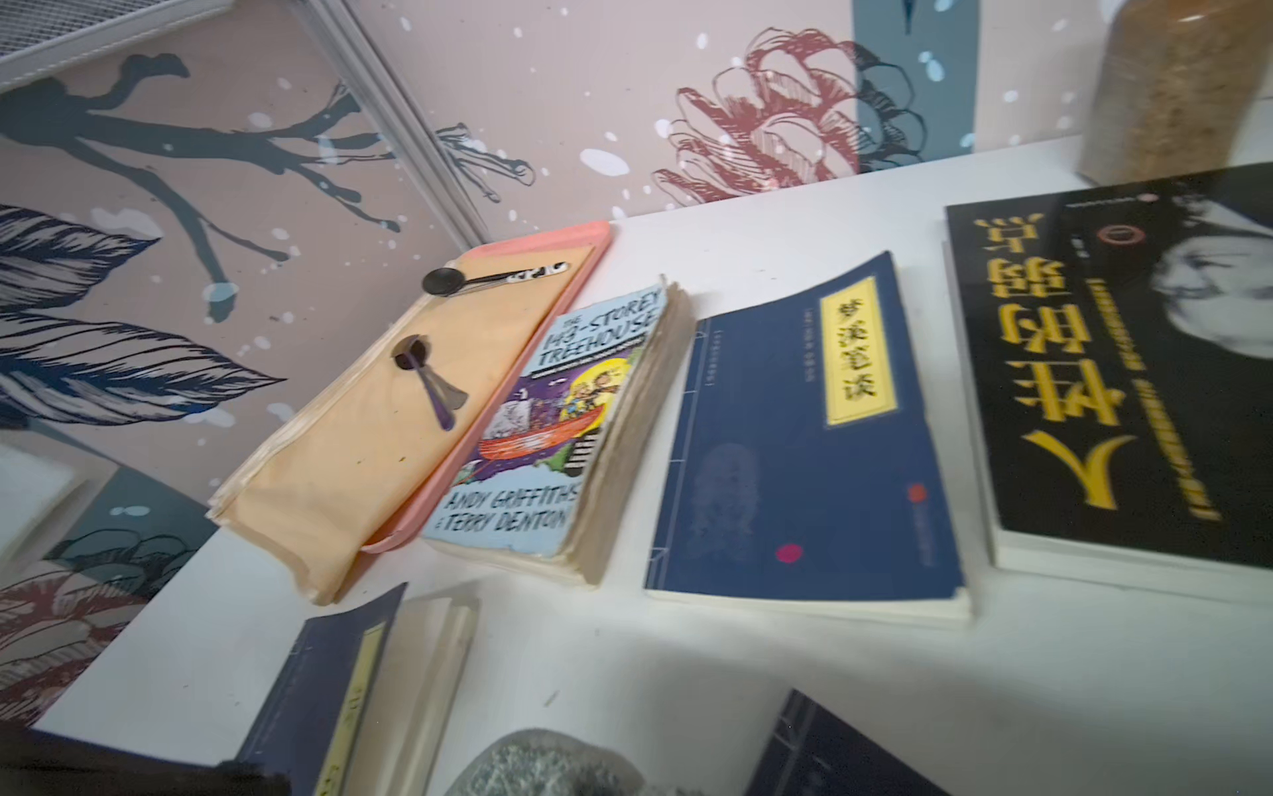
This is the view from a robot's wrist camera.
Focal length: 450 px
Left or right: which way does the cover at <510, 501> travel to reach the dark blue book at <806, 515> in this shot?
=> Right.
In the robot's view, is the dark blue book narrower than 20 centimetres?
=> Yes.
